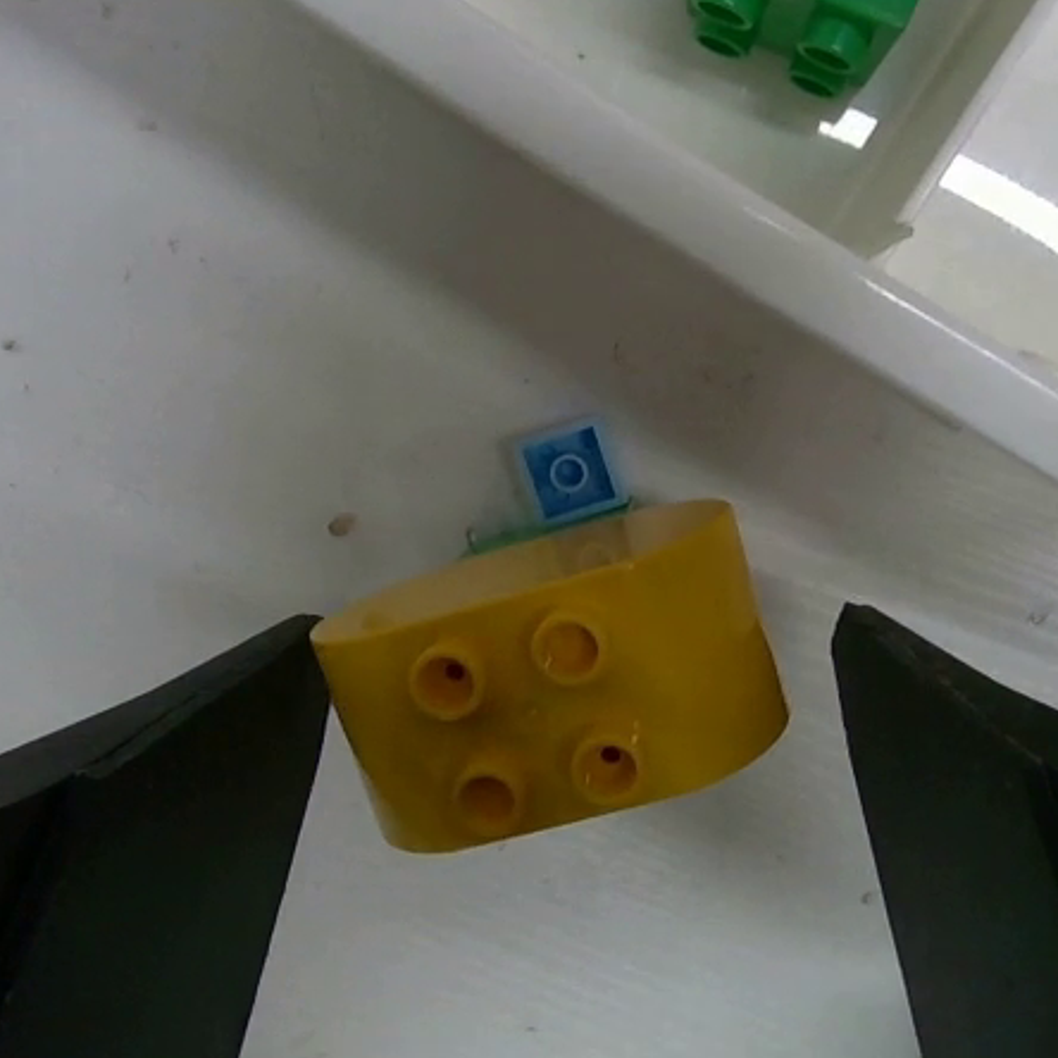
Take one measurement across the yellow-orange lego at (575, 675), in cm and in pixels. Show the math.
True span ≈ 5.7 cm
Endpoints: (347, 739), (758, 624)
Apparent span = √((758 − 347)² + (739 − 624)²) = 427 px
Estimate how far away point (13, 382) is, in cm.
17.5
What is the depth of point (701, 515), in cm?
13.4
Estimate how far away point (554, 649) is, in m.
0.12
